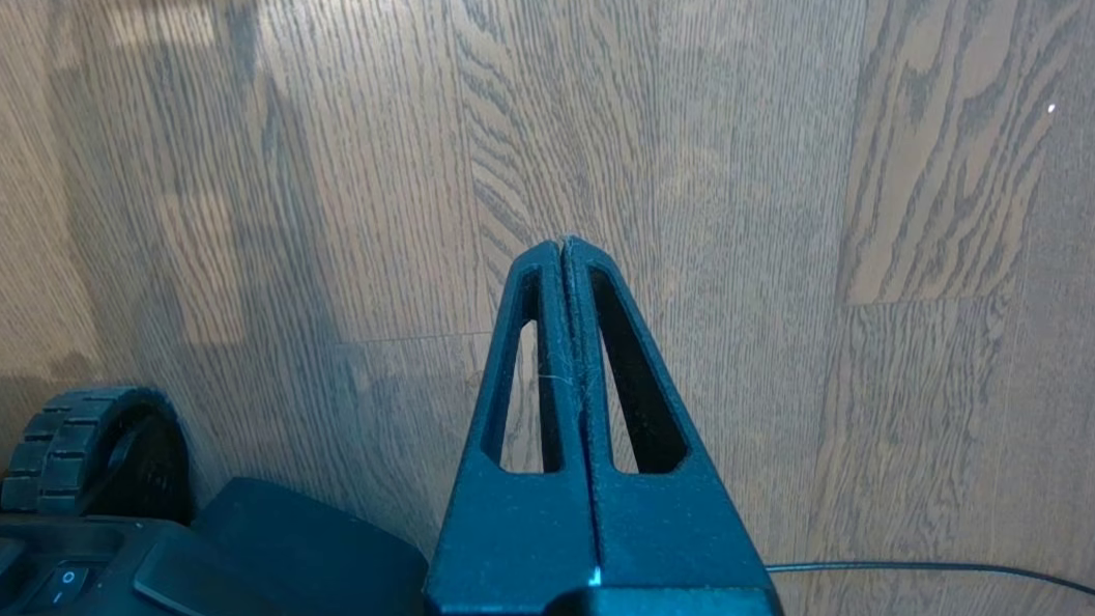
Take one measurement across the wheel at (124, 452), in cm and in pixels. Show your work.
True span ≈ 12.8 cm
Endpoints: (17, 446), (187, 456)
Span in pixels = sqrt((187 - 17)^2 + (456 - 446)^2) = 170 px
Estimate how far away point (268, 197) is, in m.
0.473
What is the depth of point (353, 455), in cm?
56.3
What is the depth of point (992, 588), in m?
0.591
